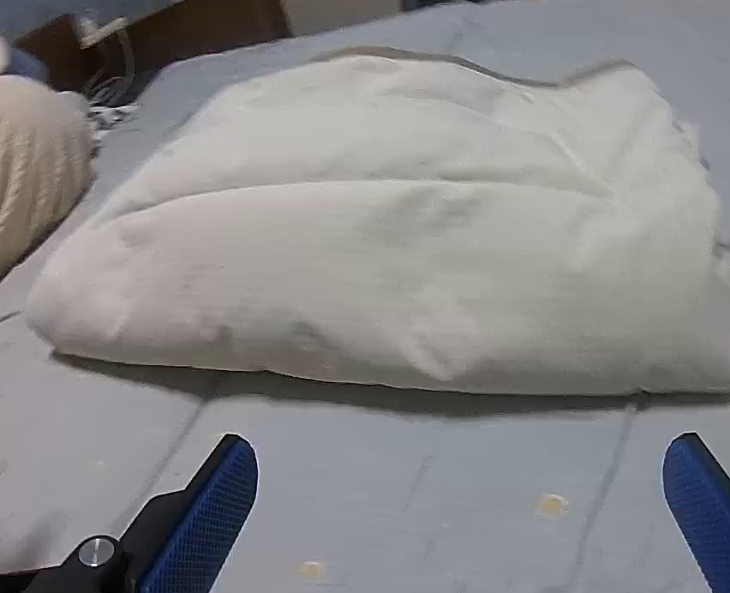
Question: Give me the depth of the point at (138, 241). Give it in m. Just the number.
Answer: 0.327

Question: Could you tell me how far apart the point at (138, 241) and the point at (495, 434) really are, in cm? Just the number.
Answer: 25.1

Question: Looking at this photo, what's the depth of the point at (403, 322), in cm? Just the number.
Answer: 23.0

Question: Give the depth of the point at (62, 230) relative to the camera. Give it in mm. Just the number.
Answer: 814

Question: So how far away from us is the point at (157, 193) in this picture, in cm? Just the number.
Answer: 33.7

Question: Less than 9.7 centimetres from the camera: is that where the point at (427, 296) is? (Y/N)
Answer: N

